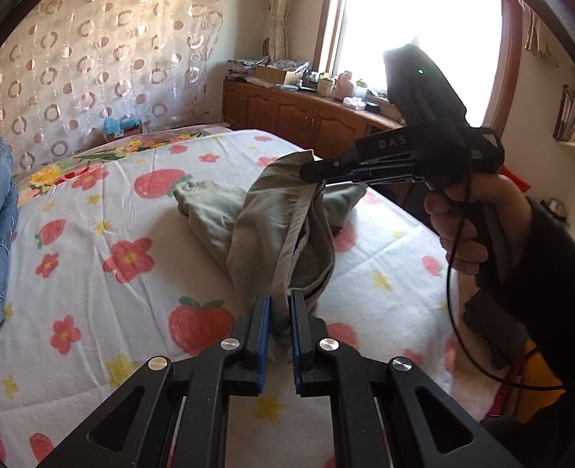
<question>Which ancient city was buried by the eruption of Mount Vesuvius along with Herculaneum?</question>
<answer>Pompeii</answer>
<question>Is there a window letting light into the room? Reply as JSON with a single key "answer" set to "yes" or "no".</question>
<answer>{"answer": "yes"}</answer>
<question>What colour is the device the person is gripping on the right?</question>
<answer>Black</answer>
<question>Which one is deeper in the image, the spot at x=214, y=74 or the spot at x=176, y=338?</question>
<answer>spot at x=214, y=74</answer>
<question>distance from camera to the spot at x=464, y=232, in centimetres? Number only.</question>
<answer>13.8</answer>
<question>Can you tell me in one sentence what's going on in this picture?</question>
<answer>A grey-green piece of clothing is being held up over a flower-patterned sheet by a black hand-held gripper, with another gripper's dark fingers in the foreground and a bright window behind.</answer>
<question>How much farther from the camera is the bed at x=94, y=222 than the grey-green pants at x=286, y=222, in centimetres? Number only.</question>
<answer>3.6</answer>
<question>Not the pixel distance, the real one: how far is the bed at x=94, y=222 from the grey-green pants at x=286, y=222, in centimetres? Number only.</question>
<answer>22.5</answer>
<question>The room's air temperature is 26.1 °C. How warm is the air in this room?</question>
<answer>26.1 °C</answer>
